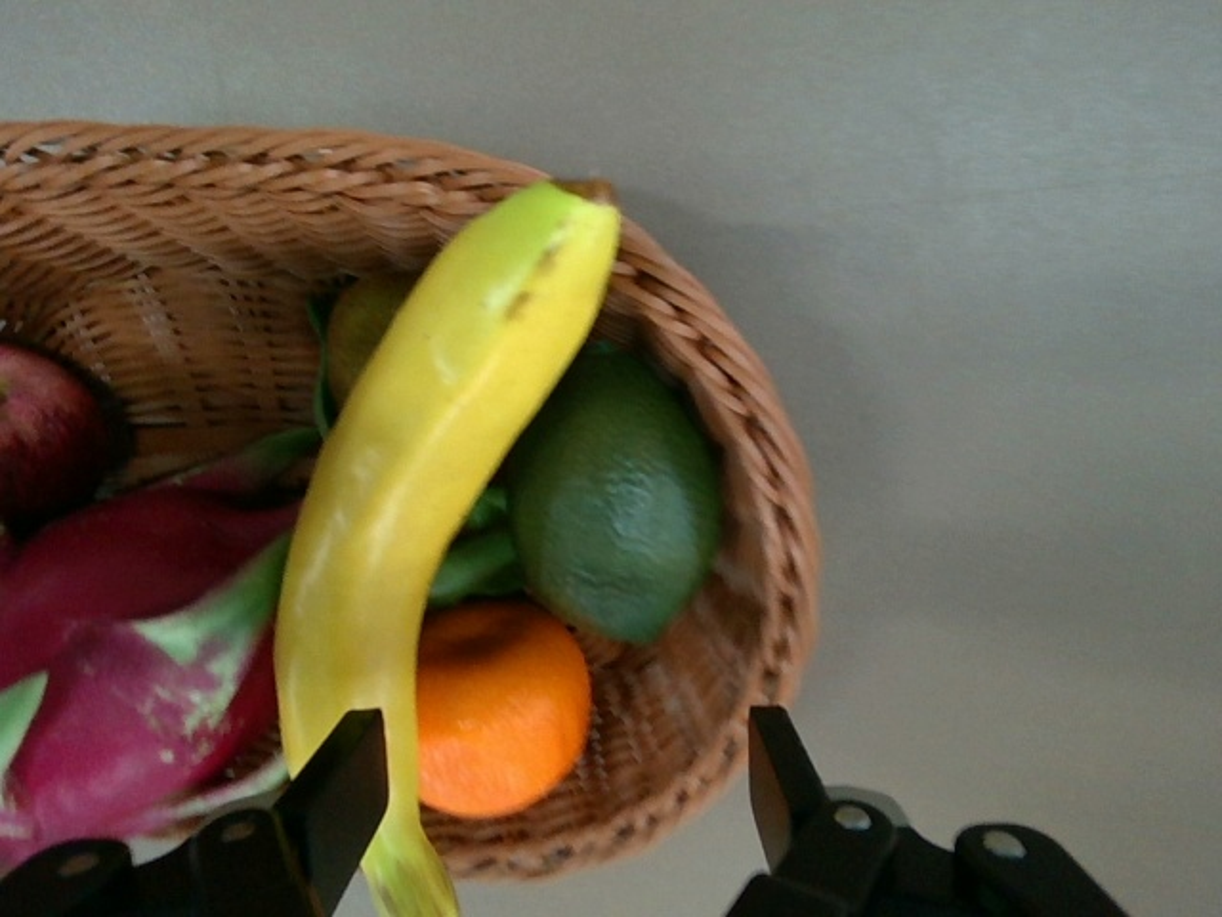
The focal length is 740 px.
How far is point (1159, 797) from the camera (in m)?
0.292
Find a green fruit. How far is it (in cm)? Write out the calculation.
Position in the image: (613, 476)
Endpoints: (545, 604), (685, 405)
Size in pixels = √((685 − 545)² + (604 − 405)²) = 243 px
Physical size ≈ 7.0 cm
Depth = focal length × physical size ÷ size in pixels = 740 × 7.0 ÷ 243 = 21.3 cm
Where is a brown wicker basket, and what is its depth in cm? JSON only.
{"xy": [167, 253], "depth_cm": 24.7}
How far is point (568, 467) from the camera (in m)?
0.199
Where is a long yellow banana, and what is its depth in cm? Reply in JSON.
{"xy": [485, 335], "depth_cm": 16.1}
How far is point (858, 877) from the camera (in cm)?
9.5
